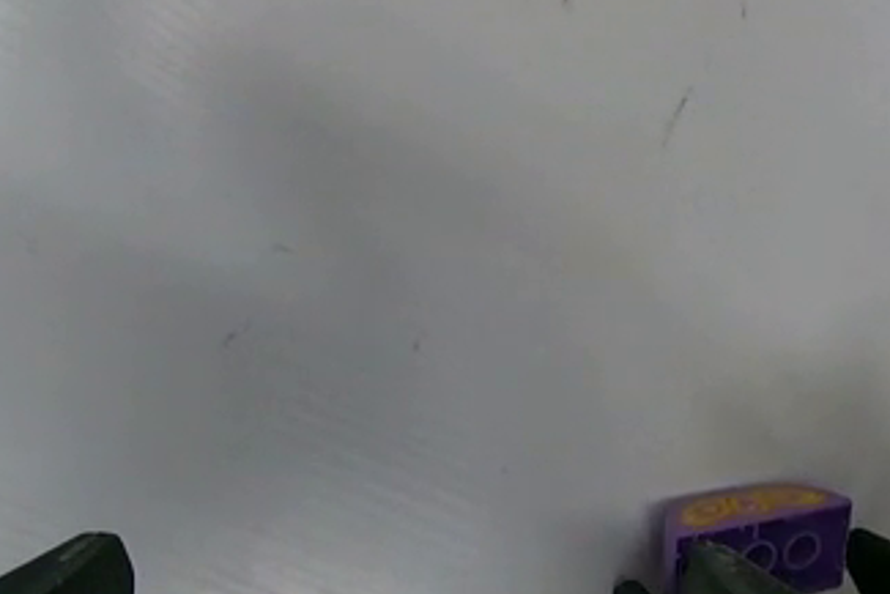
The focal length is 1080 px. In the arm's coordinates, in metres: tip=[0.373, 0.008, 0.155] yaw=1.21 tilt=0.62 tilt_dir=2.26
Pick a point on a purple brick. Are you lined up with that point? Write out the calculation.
Purple brick: at (751, 526)
Spot straight below the gripper: (224, 324)
Error right in the picture ≈ 0.151 m
Error up in the picture ≈ -0.069 m
Picture right, in the arm's axes = (cos(yaw), sin(yaw)) = (cos(1.21), sin(1.21)) = (0.353, 0.936)
Picture up, in the arm's axes = (-sin(yaw), cos(yaw)) = (-0.936, 0.353)
Move = error right × picture right + error up × picture up = 0.151 × (0.353, 0.936) + (-0.069) × (-0.936, 0.353) = (0.118, 0.117) m
Goal = tip + move = (0.373, 0.008) + (0.118, 0.117) = (0.491, 0.125) m
Distance to move = √(0.118² + 0.117²) = 0.166 m
Lined up (within 0.02 m)? 0.166 ≥ 0.02, so no
